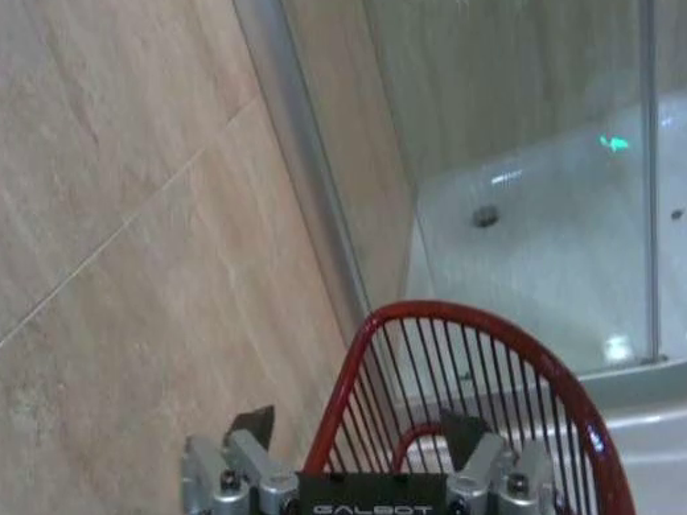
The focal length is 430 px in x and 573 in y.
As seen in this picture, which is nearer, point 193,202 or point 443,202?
point 193,202

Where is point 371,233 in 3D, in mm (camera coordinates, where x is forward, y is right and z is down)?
(535, 33, -22)

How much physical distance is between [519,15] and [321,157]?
242 mm

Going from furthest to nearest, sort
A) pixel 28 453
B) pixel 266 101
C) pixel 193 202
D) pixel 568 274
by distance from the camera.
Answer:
1. pixel 568 274
2. pixel 266 101
3. pixel 193 202
4. pixel 28 453

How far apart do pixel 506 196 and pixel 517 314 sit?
0.389 feet

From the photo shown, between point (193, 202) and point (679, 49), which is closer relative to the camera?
point (193, 202)

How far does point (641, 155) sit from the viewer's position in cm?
46.6

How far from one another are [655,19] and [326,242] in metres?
0.366

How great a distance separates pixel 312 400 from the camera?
1.508ft

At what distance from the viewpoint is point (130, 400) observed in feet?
0.845

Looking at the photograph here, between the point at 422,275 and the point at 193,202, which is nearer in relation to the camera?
the point at 193,202

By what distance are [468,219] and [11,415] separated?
0.490 metres

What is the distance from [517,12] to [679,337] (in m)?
0.361

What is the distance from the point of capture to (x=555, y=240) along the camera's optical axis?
1.689ft

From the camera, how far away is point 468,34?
520 mm

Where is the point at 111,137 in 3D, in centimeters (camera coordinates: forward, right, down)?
(27.1, -14.8, -5.7)

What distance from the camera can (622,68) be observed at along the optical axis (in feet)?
1.443

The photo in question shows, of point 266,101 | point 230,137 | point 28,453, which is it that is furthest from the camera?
point 266,101

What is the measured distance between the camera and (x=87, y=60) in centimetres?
26.3

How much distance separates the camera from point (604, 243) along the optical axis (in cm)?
50.7

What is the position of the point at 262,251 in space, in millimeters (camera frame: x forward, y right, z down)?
(407, -79, -4)

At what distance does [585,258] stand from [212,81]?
442 millimetres

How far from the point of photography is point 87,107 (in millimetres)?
258
